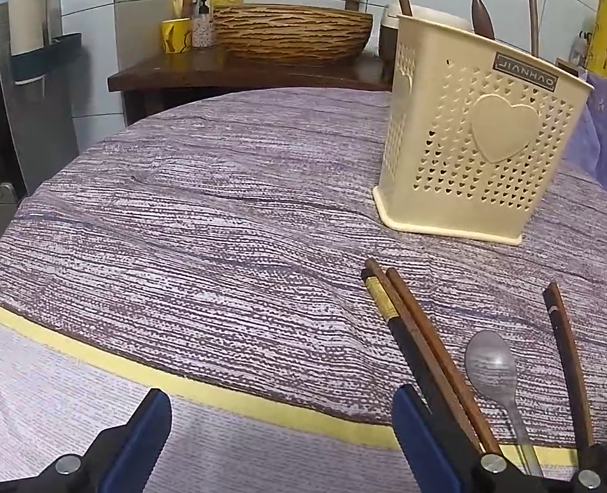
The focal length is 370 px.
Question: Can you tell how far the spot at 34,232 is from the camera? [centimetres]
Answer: 23.2 cm.

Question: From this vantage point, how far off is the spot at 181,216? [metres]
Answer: 0.253 m.

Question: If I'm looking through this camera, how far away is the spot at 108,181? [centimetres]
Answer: 28.9 cm.

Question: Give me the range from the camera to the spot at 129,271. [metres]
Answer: 0.208 m.

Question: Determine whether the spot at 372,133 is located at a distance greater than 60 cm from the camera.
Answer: No.

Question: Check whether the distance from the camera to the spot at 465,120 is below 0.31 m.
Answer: Yes.

